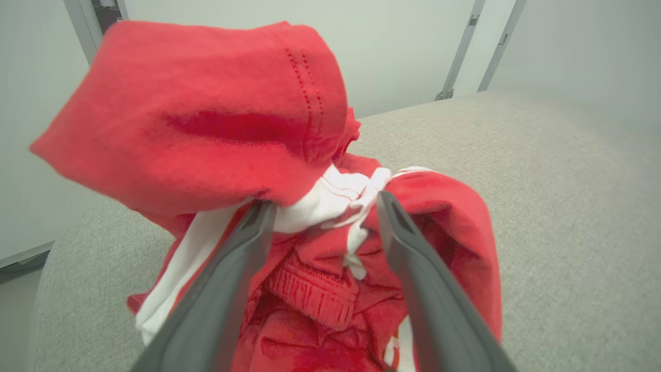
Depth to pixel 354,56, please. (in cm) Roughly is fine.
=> About 69 cm.
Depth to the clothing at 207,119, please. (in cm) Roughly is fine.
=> About 8 cm.
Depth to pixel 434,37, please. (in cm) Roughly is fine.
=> About 83 cm.
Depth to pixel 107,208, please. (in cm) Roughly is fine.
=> About 26 cm.
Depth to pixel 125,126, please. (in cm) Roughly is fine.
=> About 7 cm.
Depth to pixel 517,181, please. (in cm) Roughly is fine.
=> About 29 cm.
